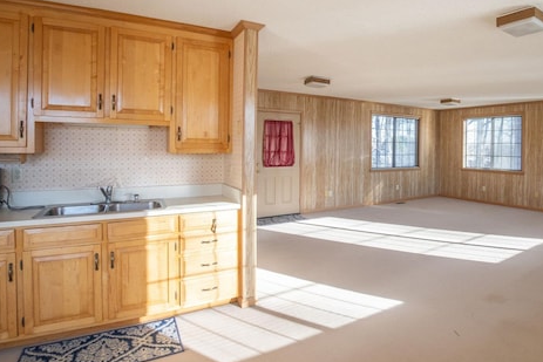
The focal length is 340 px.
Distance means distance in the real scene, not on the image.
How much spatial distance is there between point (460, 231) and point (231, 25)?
4.91 m

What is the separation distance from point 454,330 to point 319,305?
108cm

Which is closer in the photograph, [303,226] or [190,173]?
[190,173]

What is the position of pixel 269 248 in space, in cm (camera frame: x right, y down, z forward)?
(-1, 90, 469)

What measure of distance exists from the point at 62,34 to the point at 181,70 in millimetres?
883

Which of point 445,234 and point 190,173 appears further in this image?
point 445,234

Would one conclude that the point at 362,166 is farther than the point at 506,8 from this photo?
Yes

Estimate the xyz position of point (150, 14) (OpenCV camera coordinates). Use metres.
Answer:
(-0.98, -1.37, 2.78)

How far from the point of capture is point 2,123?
2.61 meters

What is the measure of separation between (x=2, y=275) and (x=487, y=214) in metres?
7.58

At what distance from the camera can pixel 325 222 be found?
6.33 meters

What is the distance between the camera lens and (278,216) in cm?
681

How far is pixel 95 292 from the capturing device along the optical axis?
104 inches

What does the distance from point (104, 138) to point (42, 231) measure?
0.97 m

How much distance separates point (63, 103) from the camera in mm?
2716

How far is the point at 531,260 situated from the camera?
4068 mm

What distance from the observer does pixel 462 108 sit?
8.52 metres

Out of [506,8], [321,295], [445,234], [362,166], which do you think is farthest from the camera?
[362,166]

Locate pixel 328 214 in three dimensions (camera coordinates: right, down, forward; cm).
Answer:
(119, 67, 696)

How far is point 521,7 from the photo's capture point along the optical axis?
2342 mm

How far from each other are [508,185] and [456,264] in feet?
16.4

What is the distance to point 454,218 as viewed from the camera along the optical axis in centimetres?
655

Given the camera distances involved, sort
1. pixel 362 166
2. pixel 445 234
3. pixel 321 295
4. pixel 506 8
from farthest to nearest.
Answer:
1. pixel 362 166
2. pixel 445 234
3. pixel 321 295
4. pixel 506 8
